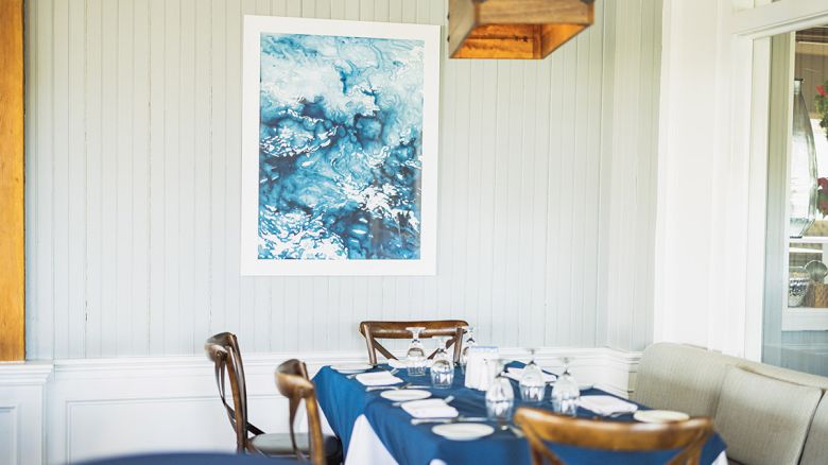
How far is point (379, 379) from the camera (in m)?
3.316
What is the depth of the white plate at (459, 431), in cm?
248.6
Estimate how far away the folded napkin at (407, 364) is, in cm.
363.6
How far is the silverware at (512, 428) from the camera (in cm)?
253.7
